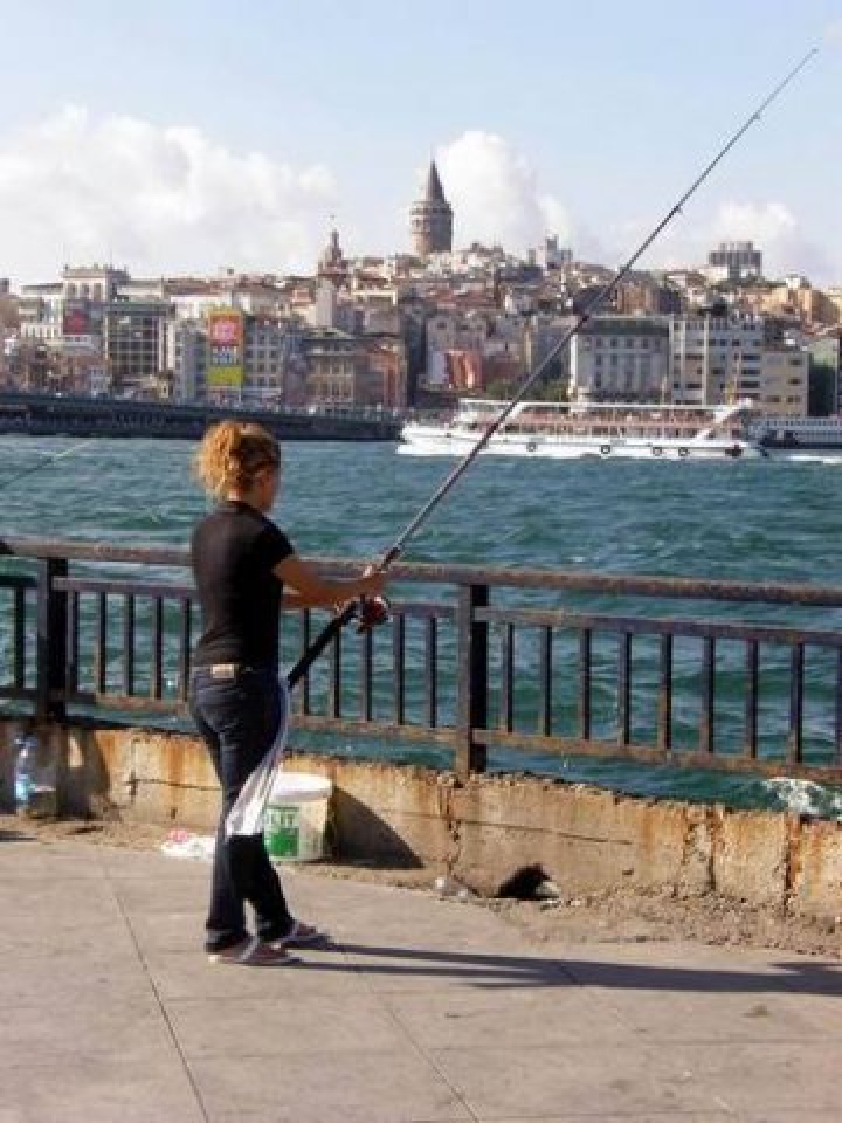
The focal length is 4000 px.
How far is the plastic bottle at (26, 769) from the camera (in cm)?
1440.4
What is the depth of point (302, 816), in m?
13.075
